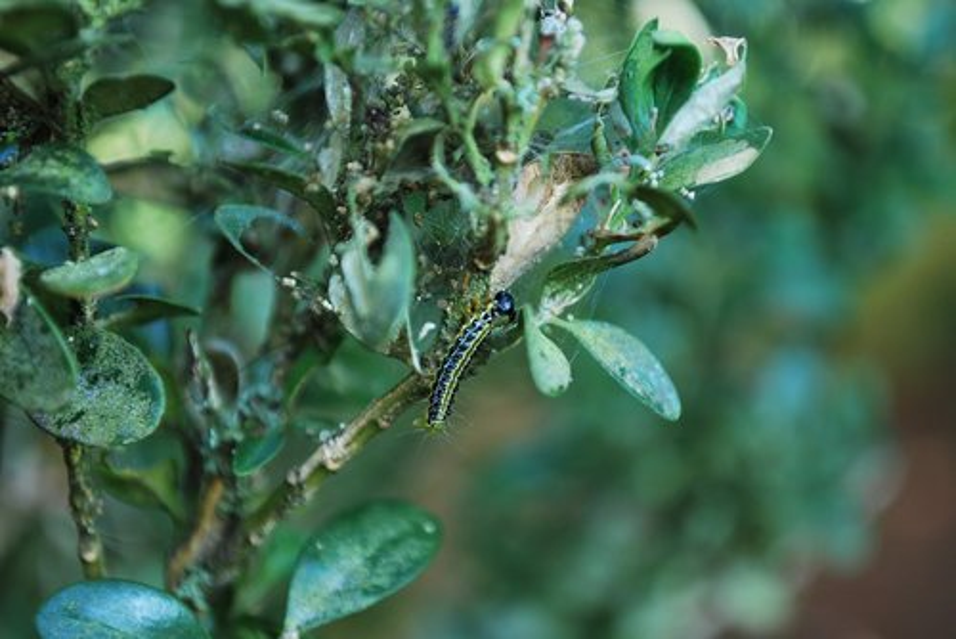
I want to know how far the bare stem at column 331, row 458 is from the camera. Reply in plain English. The camera depth at the bare stem at column 331, row 458 is 11.2 in.
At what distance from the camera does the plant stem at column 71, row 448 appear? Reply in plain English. From the viewpoint of this photo, the plant stem at column 71, row 448 is 10.9 in away.
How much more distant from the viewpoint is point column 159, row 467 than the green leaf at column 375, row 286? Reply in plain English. The range offset of point column 159, row 467 beyond the green leaf at column 375, row 286 is 2.8 in.
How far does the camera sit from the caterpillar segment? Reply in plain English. The caterpillar segment lies at roughly 10.5 in from the camera.
